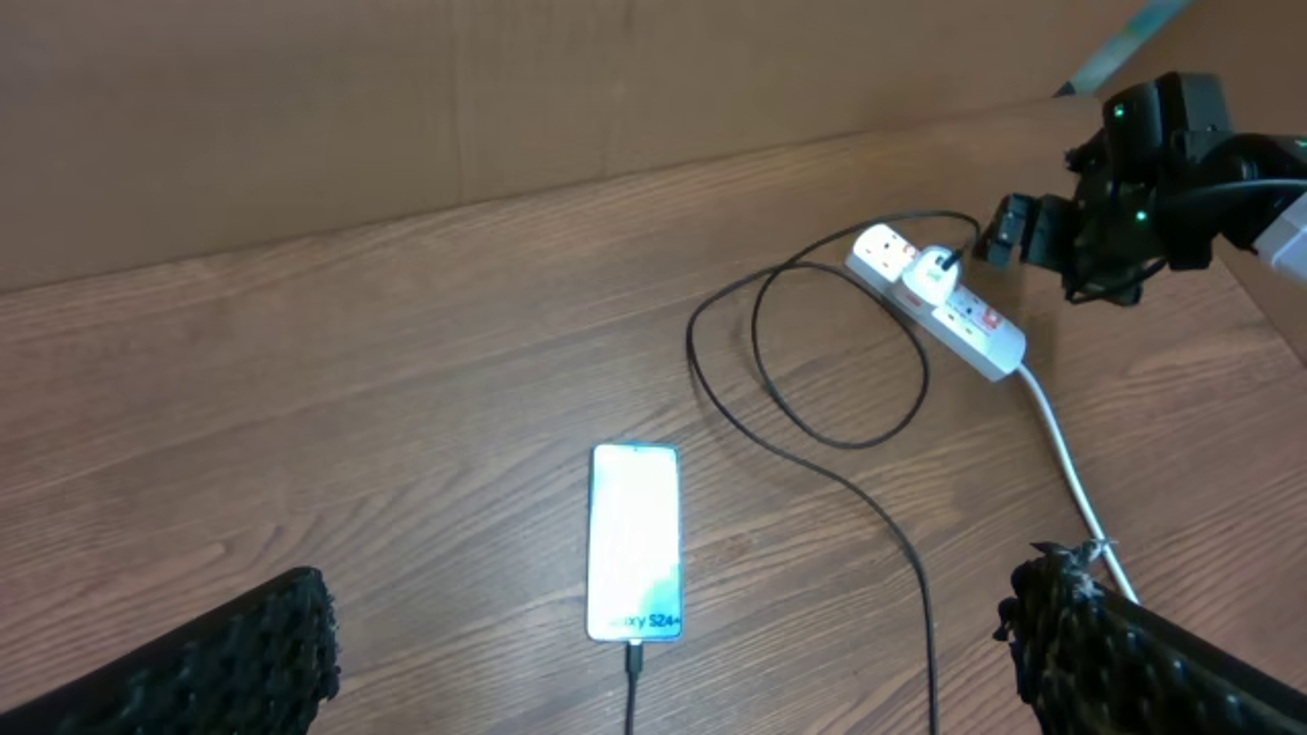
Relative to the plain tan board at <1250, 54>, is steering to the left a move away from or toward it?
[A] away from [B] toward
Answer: [A]
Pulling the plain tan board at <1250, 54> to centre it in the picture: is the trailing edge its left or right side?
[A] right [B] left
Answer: [A]
